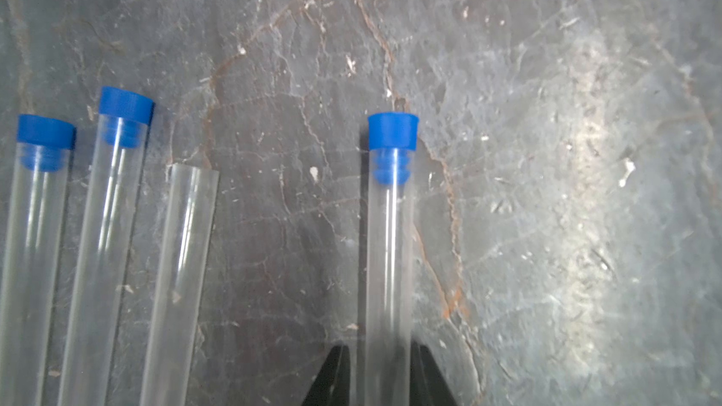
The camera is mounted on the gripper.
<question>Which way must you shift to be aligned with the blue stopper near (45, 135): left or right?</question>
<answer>Left.</answer>
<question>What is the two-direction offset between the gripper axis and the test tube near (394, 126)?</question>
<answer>Right by 0.5 centimetres; up by 6.7 centimetres.</answer>
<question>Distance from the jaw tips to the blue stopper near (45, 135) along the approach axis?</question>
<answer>5.7 centimetres.</answer>
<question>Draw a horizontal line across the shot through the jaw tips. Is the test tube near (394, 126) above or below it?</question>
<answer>Above.</answer>
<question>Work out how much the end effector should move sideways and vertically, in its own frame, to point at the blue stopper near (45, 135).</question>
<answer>Left by 14.1 centimetres; up by 5.7 centimetres.</answer>
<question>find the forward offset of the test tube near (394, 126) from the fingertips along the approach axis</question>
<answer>3.1 centimetres.</answer>
